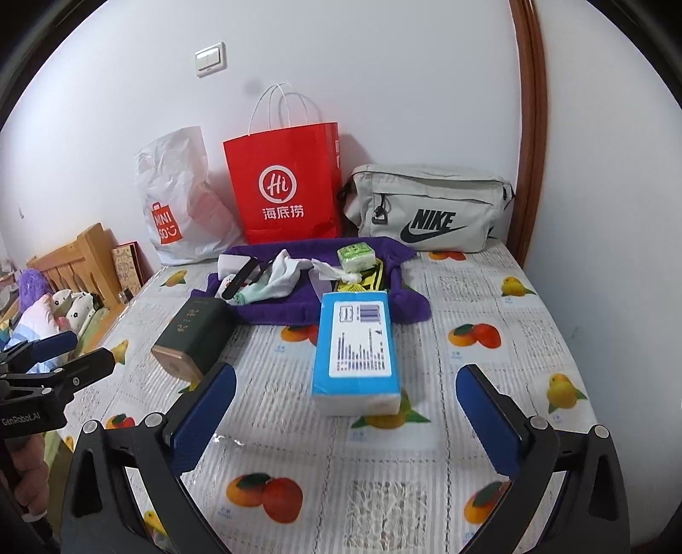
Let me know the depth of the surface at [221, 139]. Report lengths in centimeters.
55
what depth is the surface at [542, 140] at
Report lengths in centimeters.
43
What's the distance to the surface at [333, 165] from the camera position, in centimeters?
50
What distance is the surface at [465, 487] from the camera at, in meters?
0.19
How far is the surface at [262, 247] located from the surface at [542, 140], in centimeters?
73
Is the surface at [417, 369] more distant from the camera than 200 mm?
Yes
